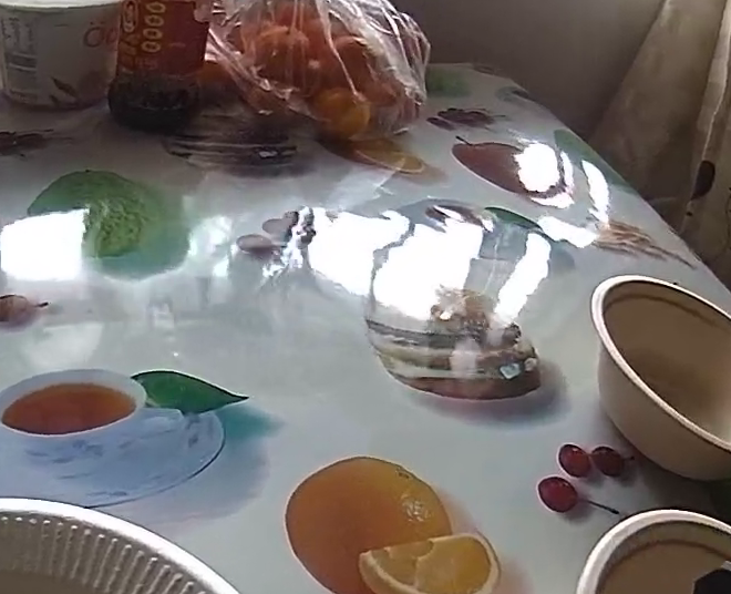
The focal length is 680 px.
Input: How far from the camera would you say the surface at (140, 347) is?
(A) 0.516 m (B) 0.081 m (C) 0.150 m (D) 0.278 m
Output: (D) 0.278 m
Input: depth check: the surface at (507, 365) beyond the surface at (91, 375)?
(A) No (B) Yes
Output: (B) Yes
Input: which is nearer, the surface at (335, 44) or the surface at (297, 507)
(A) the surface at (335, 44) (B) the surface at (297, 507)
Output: (B) the surface at (297, 507)
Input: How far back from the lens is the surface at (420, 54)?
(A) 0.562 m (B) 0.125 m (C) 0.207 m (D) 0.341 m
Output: (A) 0.562 m
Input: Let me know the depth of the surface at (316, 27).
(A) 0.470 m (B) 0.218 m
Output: (A) 0.470 m
